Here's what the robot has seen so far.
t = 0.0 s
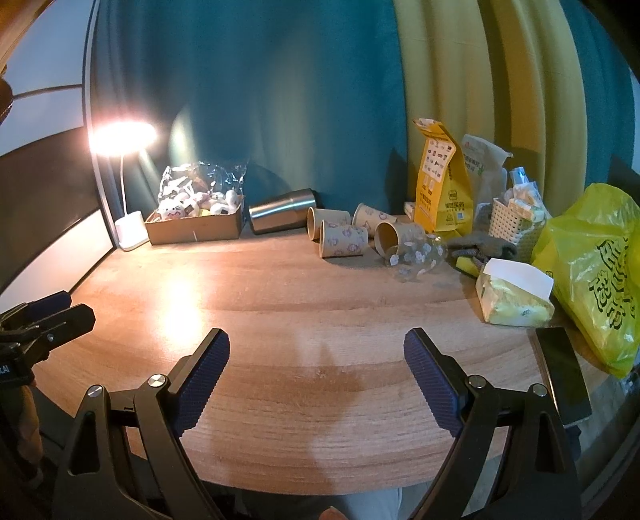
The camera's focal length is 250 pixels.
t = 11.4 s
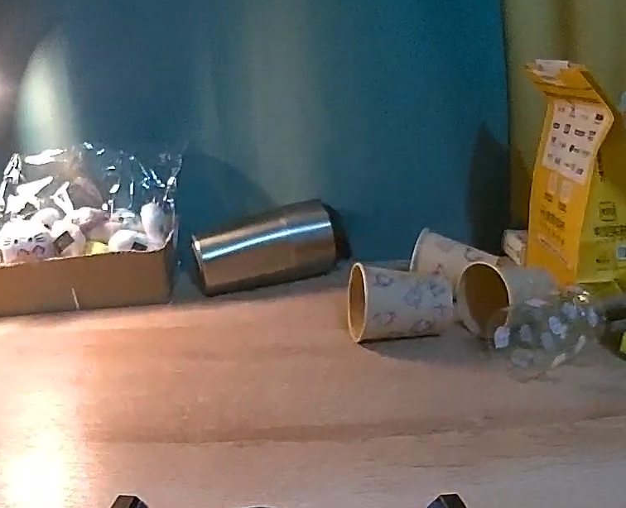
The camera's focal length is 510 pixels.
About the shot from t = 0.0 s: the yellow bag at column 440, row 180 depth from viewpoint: 0.409 metres.
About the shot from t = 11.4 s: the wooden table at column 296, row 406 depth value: 0.364 metres.
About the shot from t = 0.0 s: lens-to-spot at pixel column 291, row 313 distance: 0.345 metres.
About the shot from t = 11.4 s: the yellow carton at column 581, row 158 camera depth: 0.458 metres.
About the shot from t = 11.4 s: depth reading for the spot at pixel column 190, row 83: 0.589 metres.
